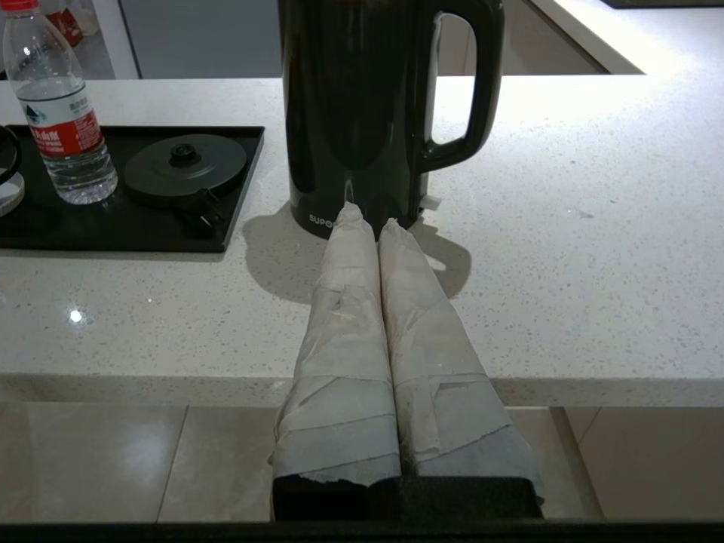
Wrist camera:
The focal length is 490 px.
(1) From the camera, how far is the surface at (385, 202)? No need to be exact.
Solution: Approximately 44 cm.
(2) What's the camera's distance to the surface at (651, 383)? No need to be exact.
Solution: Approximately 37 cm.
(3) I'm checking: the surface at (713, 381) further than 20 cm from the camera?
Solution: Yes.
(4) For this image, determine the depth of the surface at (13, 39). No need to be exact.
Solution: Approximately 41 cm.
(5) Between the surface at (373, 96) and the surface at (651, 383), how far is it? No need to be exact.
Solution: Approximately 30 cm.
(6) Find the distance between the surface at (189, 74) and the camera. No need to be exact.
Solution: Approximately 182 cm.
